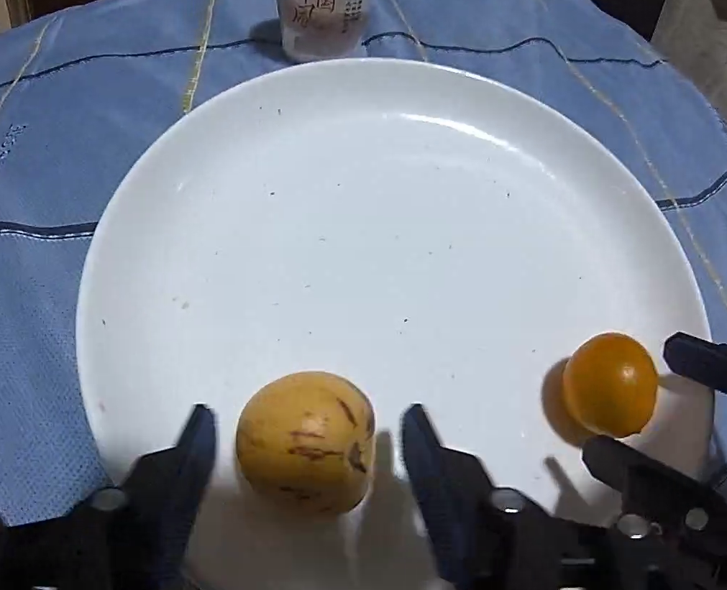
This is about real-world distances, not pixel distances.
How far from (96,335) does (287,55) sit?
225mm

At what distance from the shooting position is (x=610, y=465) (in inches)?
4.59

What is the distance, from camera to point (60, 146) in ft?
0.658

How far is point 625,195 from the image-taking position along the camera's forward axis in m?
0.196

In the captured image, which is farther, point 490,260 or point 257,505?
point 490,260

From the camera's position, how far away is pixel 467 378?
163 millimetres

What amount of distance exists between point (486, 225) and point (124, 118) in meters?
0.207

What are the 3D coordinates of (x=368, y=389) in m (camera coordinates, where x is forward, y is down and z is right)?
(0.155, 0.033, 0.002)

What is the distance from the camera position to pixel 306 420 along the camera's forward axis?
10.6cm

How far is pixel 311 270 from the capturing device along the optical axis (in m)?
0.175

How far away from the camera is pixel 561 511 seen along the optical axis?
0.459ft

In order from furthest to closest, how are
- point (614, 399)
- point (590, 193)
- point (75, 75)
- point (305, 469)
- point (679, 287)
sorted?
1. point (75, 75)
2. point (590, 193)
3. point (679, 287)
4. point (614, 399)
5. point (305, 469)

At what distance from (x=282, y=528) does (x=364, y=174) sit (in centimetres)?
15.5

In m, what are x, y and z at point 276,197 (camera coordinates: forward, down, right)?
(0.189, -0.043, -0.038)

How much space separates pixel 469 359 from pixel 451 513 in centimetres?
9.5

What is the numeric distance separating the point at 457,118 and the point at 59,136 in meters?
0.229

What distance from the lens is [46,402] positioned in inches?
5.32

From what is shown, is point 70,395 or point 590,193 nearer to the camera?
point 70,395

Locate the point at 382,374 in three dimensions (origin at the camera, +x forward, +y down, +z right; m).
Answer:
(0.159, 0.029, 0.007)

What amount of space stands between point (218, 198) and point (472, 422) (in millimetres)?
136

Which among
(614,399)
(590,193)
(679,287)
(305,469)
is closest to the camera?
(305,469)

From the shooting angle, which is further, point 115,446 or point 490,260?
point 490,260

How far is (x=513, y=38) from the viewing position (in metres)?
0.306
